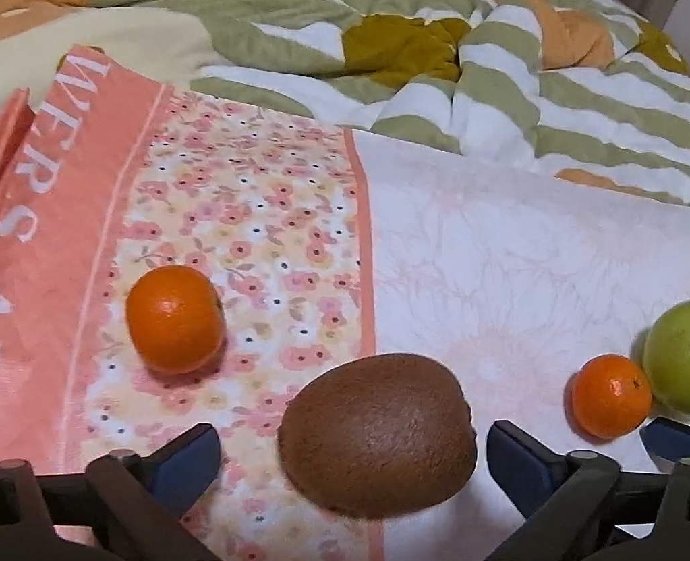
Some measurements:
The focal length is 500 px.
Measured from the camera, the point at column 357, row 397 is 14.8 cm away.
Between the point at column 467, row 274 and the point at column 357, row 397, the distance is 9.9 cm.
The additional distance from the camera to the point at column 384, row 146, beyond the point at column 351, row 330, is 8.8 cm.
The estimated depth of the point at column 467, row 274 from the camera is 22.3 cm.
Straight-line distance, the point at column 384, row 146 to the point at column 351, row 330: 13.4 cm.
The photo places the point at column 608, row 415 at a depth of 17.9 cm.
